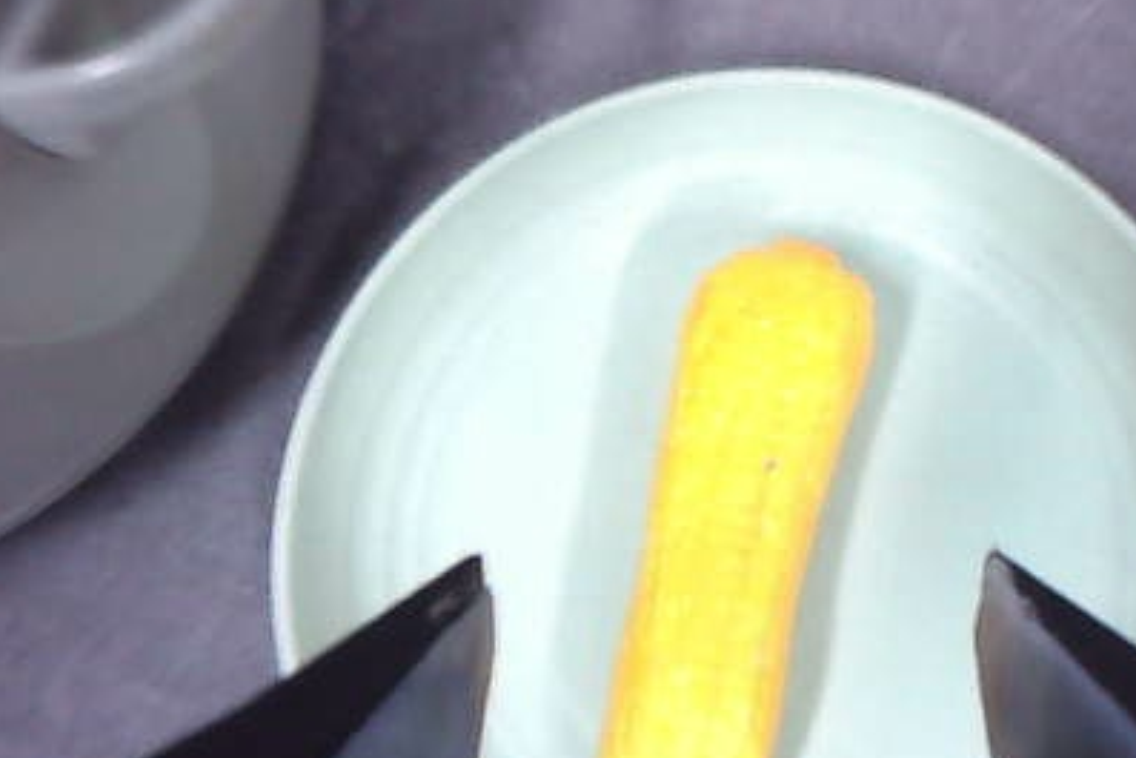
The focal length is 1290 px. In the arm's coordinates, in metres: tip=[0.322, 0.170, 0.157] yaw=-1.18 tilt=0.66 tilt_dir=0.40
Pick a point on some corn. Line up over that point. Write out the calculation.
Corn: at (733, 559)
Going straight down, the gripper lands at: (735, 650)
Gap right in the image: about -0.001 m
Gap up in the image: about 0.017 m
Image right, in the arm's axes = (cos(yaw), sin(yaw)) = (cos(-1.18), sin(-1.18)) = (0.381, -0.925)
Image up, in the arm's axes = (-sin(yaw), cos(yaw)) = (0.925, 0.381)
Move = gap right * image right + gap up * image up = -0.001 * (0.381, -0.925) + 0.017 * (0.925, 0.381) = (0.015, 0.007) m
Target = tip + move = (0.322, 0.170) + (0.015, 0.007) = (0.337, 0.177) m
Distance to move = sqrt(0.015^2 + 0.007^2) = 0.017 m
Already lined up (within 0.02 m)? 0.017 < 0.02, so yes
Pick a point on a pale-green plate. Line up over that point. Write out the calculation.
Pale-green plate: at (1091, 376)
Going straight down, the gripper lands at: (735, 650)
Gap right in the image: about 0.075 m
Gap up in the image: about 0.060 m
Image right, in the arm's axes = (cos(yaw), sin(yaw)) = (cos(-1.18), sin(-1.18)) = (0.381, -0.925)
Image up, in the arm's axes = (-sin(yaw), cos(yaw)) = (0.925, 0.381)
Move = gap right * image right + gap up * image up = 0.075 * (0.381, -0.925) + 0.060 * (0.925, 0.381) = (0.084, -0.047) m
Target = tip + move = (0.322, 0.170) + (0.084, -0.047) = (0.406, 0.123) m
Distance to move = sqrt(0.084^2 + (-0.047)^2) = 0.096 m
Already lined up (within 0.02 m)? 0.096 >= 0.02, so no
